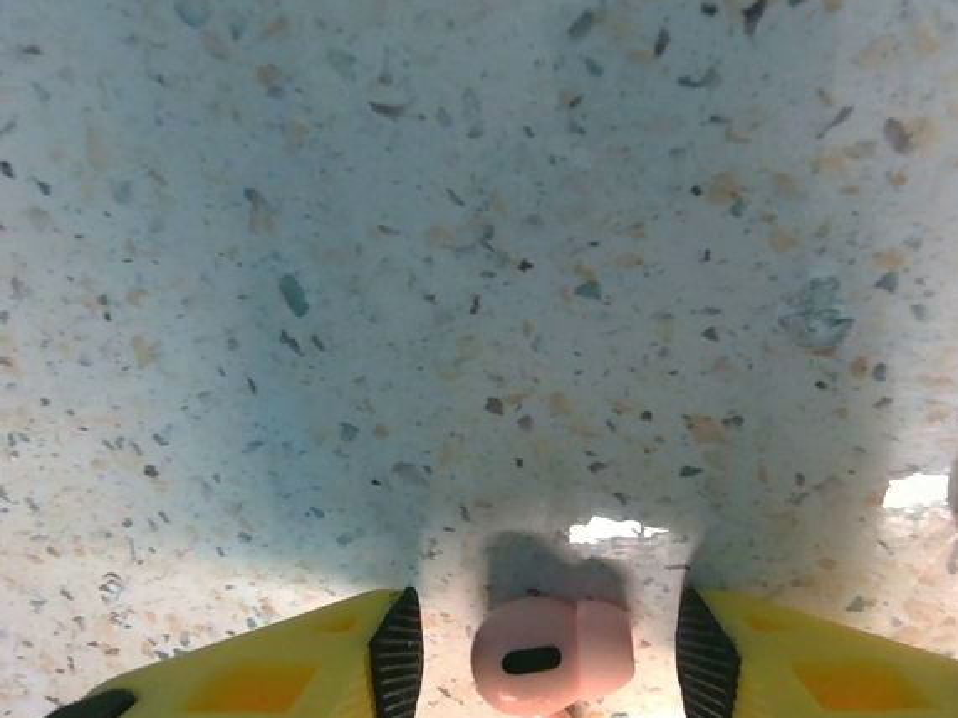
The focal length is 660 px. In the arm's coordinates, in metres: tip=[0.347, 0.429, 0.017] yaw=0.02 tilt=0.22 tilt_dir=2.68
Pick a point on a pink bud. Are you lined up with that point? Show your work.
Pink bud: pixel (546, 655)
Going straight down, the gripper lands at: (549, 623)
Gap right in the picture ≈ 0.001 m
Gap up in the picture ≈ 0.002 m
Picture right, in the arm's axes = (cos(yaw), sin(yaw)) = (cos(0.02), sin(0.02)) = (1.000, 0.020)
Picture up, in the arm's axes = (-sin(yaw), cos(yaw)) = (-0.020, 1.000)
Move = gap right · picture right + gap up · picture up = 0.001 · (1.000, 0.020) + 0.002 · (-0.020, 1.000) = (0.001, 0.002) m
Goal = tip + move = (0.347, 0.429) + (0.001, 0.002) = (0.348, 0.431) m
Distance to move = √(0.001² + 0.002²) = 0.002 m
Lined up (within 0.02 m)? 0.002 < 0.02, so yes
